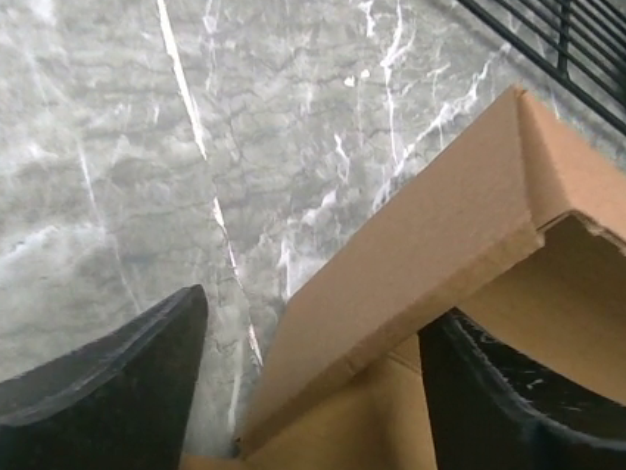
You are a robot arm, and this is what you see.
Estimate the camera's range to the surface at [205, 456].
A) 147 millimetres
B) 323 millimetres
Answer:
A
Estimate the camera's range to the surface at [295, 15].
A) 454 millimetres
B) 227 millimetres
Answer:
B
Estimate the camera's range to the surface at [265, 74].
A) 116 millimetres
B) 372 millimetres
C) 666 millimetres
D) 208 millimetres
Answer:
D
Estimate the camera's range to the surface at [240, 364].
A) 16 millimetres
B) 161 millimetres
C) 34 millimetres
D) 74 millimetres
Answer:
B
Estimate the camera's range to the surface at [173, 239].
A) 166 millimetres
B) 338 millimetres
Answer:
A
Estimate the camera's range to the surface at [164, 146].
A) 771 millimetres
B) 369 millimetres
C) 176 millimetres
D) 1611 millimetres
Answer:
C
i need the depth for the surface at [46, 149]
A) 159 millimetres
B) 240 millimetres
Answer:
A
